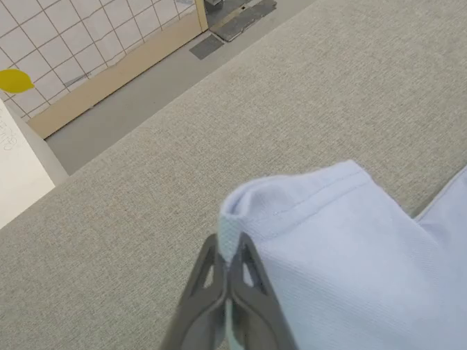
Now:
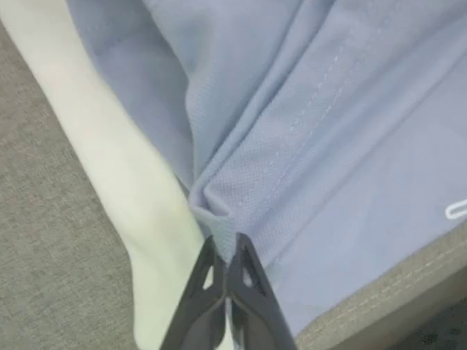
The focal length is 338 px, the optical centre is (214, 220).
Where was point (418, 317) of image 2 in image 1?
out of view
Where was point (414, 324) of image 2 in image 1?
out of view
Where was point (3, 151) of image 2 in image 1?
out of view
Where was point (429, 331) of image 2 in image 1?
out of view
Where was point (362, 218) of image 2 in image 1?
out of view
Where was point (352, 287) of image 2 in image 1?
out of view
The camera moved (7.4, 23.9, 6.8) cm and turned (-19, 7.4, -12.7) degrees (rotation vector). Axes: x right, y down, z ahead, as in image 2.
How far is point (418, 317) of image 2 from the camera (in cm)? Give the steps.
Same point in image 1: out of view, so can't triangulate
Estimated depth ~ 46.1 cm
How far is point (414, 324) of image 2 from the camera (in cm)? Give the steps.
Same point in image 1: out of view, so can't triangulate
Estimated depth ~ 46.4 cm
